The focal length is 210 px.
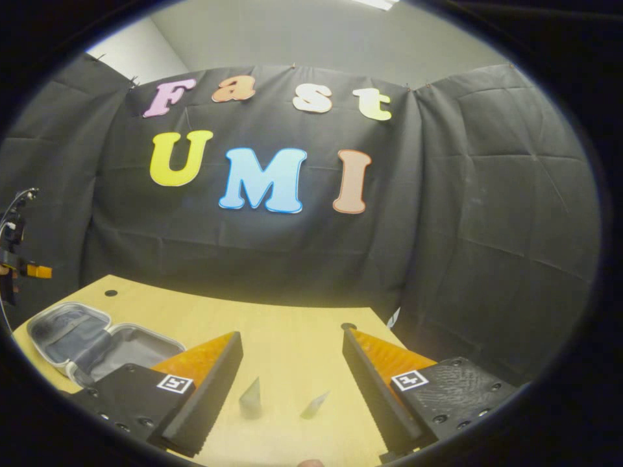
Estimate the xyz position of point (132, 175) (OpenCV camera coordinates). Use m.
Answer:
(-0.742, -0.312, 0.642)

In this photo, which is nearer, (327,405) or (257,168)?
(327,405)

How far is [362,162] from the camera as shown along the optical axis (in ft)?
2.74

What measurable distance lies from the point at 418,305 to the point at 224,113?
4.179 feet

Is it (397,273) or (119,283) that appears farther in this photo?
(397,273)

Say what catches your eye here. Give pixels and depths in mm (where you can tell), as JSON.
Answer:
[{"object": "small grey suitcase", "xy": [97, 344]}, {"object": "pale wooden tabletop", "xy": [278, 337], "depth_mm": 517}]

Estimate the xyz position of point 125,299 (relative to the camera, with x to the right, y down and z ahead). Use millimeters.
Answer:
(-589, 226, 454)

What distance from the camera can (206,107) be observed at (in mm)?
711

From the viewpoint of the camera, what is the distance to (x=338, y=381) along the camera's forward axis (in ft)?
1.22

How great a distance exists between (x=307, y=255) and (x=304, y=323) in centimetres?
30.9

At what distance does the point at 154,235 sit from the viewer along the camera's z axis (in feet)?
2.34

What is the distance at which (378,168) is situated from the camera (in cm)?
85.6

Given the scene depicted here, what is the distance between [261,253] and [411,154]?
0.82 m

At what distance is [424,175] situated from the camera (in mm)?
868

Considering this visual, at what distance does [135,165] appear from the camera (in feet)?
2.10

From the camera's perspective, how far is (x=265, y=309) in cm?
65.6

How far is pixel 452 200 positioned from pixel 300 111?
755mm

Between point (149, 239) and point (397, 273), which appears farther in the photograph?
point (397, 273)
